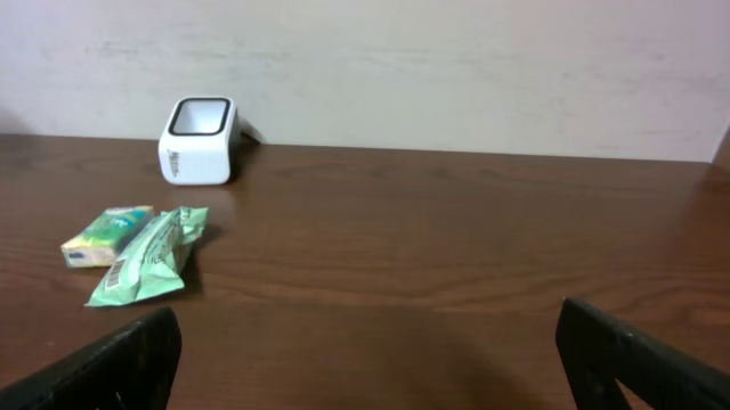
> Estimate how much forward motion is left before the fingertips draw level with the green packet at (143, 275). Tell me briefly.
Looks like 17.4 centimetres.
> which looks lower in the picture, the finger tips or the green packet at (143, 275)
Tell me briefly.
In the picture, the finger tips appear lower than the green packet at (143, 275).
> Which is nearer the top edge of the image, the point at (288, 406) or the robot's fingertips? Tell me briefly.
The robot's fingertips are closer to the top edge than the point at (288, 406).
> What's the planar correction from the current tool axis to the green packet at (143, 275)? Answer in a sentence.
Move the gripper 17.8 centimetres left and 10.5 centimetres down.
